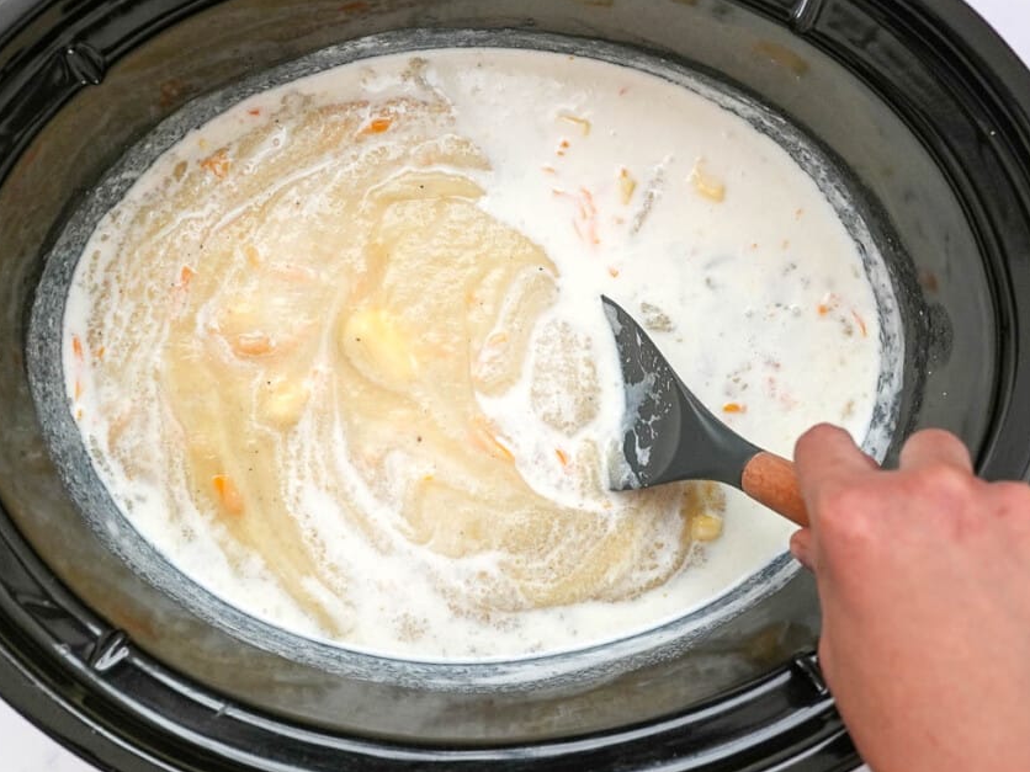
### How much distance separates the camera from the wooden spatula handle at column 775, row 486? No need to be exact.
around 0.49 metres

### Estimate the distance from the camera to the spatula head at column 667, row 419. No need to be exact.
around 0.53 metres

